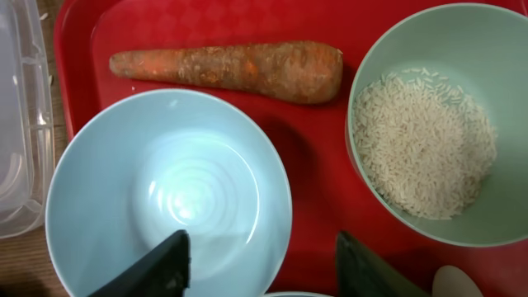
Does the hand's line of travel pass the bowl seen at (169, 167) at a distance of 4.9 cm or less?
Nope.

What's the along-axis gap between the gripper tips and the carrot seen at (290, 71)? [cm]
7.9 cm.

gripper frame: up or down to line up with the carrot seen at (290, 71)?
Up.

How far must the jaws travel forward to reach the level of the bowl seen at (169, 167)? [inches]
3.2 in.

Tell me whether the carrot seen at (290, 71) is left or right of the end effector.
Right.

